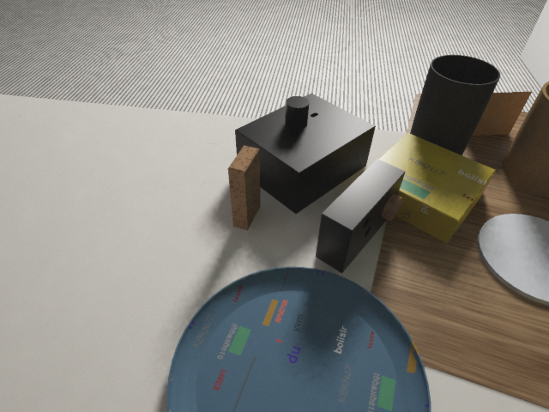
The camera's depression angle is 45°.
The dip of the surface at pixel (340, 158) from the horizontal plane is 90°.
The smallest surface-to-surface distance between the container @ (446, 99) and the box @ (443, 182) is 0.8cm.
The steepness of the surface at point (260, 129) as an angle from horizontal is 0°.
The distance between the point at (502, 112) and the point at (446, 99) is 10.7cm.
